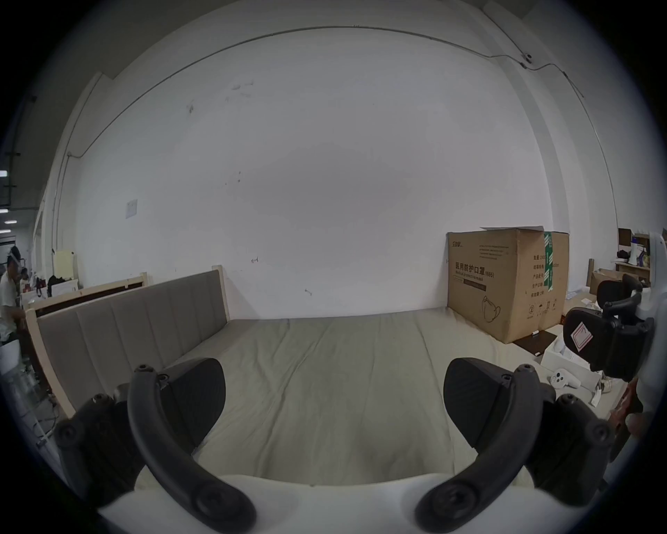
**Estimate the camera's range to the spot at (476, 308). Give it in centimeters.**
The depth is 87.0 centimeters.

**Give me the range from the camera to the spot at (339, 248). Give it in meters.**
The spot at (339, 248) sits about 1.188 meters away.

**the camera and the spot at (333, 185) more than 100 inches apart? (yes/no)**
no

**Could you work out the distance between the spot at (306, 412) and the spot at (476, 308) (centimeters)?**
Estimated: 95.9 centimeters.

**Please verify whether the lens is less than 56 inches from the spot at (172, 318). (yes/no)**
yes

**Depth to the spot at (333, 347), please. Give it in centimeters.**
About 82.4 centimeters from the camera.

